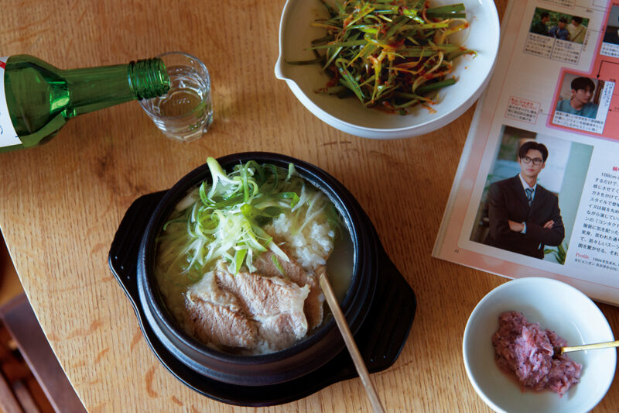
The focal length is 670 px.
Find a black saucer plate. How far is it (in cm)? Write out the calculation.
Pixel: (341, 367)
Edges: (121, 286), (399, 351)
Span in pixels = sqrt((399 - 121)**2 + (351 - 286)**2) = 285 px
Real span ~ 23.5 cm
Depth = focal length * real span / span in pixels = 670 * 23.5 / 285 = 55.2 cm
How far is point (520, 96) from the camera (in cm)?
63.5
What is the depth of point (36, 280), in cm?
59.5
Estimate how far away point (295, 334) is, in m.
0.526
